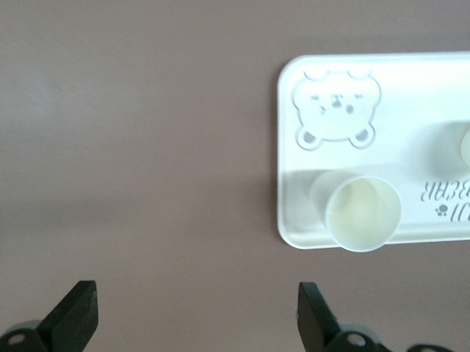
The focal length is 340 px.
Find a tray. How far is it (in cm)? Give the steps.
Pixel: (408, 108)
Endpoints: (278, 152), (458, 148)
Size in pixels = √((458 - 278)² + (152 - 148)²) = 180 px
Real size ≈ 21.9 cm
Depth = focal length × real size / size in pixels = 340 × 21.9 / 180 = 41.4 cm
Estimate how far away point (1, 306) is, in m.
0.416
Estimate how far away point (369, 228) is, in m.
0.371
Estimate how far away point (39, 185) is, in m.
0.391
